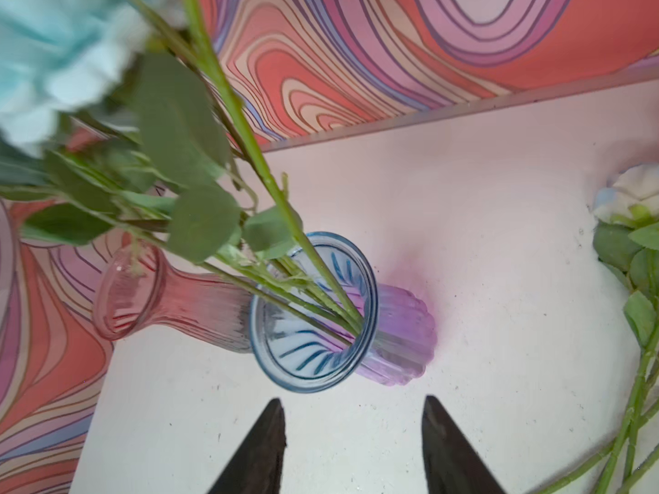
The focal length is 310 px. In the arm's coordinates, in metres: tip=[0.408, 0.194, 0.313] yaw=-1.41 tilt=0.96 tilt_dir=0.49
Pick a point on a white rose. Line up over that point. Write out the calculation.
White rose: pixel (652, 190)
Spot straight below the gripper: (457, 389)
Offset right in the image ≈ 0.205 m
Offset up in the image ≈ 0.158 m
Image right, in the arm's axes = (cos(yaw), sin(yaw)) = (cos(-1.41), sin(-1.41)) = (0.160, -0.987)
Image up, in the arm's axes = (-sin(yaw), cos(yaw)) = (0.987, 0.160)
Move = offset right · image right + offset up · image up = 0.205 · (0.160, -0.987) + 0.158 · (0.987, 0.160) = (0.189, -0.177) m
Target = tip + move = (0.408, 0.194) + (0.189, -0.177) = (0.597, 0.017) m
Distance to move = √(0.189² + (-0.177)²) = 0.259 m
Already lined up (within 0.02 m)? 0.259 ≥ 0.02, so no
